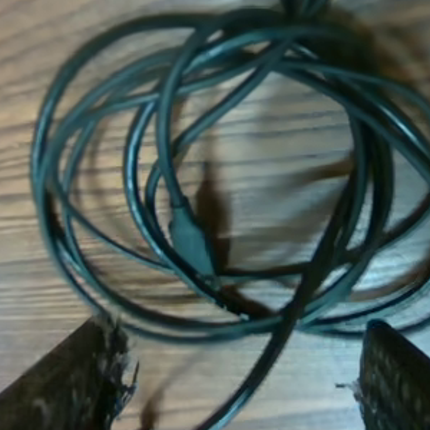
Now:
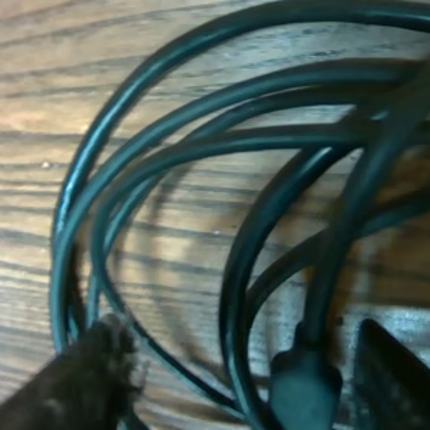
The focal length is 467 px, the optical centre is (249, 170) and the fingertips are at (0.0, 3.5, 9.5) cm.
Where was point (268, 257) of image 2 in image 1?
[146, 171]
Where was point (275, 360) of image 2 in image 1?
[169, 225]
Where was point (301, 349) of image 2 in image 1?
[173, 210]
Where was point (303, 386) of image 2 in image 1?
[184, 232]
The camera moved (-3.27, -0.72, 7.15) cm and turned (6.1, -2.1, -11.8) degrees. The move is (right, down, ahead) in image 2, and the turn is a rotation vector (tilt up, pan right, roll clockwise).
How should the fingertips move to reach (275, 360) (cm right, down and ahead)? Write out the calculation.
Same point in image 1: (169, 225)
Lens distortion: small
Corrected for the turn = (169, 225) rotated by (-6.1, 2.1, 11.8) degrees = (170, 259)
Shift in x = 170 − 275 = -105 px
Pixels from centre = 170 − 249 = -79 px
Depth = (focal length × move right − pixels from centre × move ahead) / shift = (467 × (-3.27) − (-79) × 7.15) / (-105) = (-1527.09 − (-564.85)) / (-105) = -962.24 / (-105) = 9.2 cm
Right of the camera = (x − centre x) × depth / focal length = (275 − 249) × 9.2 / 467 = 0.5 cm
Down from the camera = (y − centre y) × depth / focal length = (360 − 170) × 9.2 / 467 = 3.7 cm
From the fingertips = (right, down, depth) − fingertips = (0.5, 3.7, 9.2) − (0.0, 3.5, 9.5) = (0.5, 0.2, -0.3) cm
Would closing now pinch that exact spot? yes
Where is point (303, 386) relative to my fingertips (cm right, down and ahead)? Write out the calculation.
Same point in image 1: (184, 232)
Lens distortion: small
Corrected for the turn = (184, 232) rotated by (-6.1, 2.1, 11.8) degrees = (184, 270)
Shift in x = 184 − 303 = -119 px
Pixels from centre = 184 − 249 = -65 px
Depth = (focal length × move right − pixels from centre × move ahead) / shift = (467 × (-3.27) − (-65) × 7.15) / (-119) = (-1527.09 − (-464.75)) / (-119) = -1062.34 / (-119) = 8.9 cm
Right of the camera = (x − centre x) × depth / focal length = (303 − 249) × 8.9 / 467 = 1.0 cm
Down from the camera = (y − centre y) × depth / focal length = (386 − 170) × 8.9 / 467 = 4.1 cm
From the fingertips = (right, down, depth) − fingertips = (1.0, 4.1, 8.9) − (0.0, 3.5, 9.5) = (1.0, 0.6, -0.6) cm
Would closing now pinch that exact spot? yes
